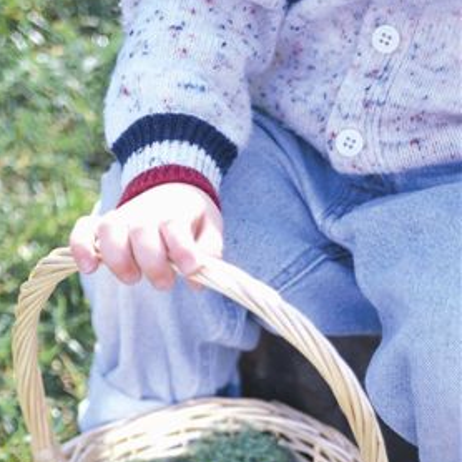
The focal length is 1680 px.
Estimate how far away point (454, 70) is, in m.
0.935
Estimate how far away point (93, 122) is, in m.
1.300
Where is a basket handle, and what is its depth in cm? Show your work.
Position in the image: (263, 311)
Edges: (17, 318), (379, 431)
Span in pixels = √((379 − 17)² + (431 − 318)²) = 379 px
Real span ≈ 19.6 cm
Depth = focal length × real span / span in pixels = 1680 × 19.6 / 379 = 86.9 cm
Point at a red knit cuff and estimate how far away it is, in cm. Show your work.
Position in the image: (168, 178)
Edges: (127, 185), (208, 180)
Span in pixels = √((208 − 127)² + (185 − 180)²) = 81 px
Real span ≈ 4.4 cm
Depth = focal length × real span / span in pixels = 1680 × 4.4 / 81 = 91.3 cm
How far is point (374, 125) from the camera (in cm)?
94.8
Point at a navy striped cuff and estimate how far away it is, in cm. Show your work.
Position in the image: (175, 133)
Edges: (120, 135), (235, 145)
Span in pixels = √((235 − 120)² + (145 − 135)²) = 115 px
Real span ≈ 6.3 cm
Depth = focal length × real span / span in pixels = 1680 × 6.3 / 115 = 92.0 cm
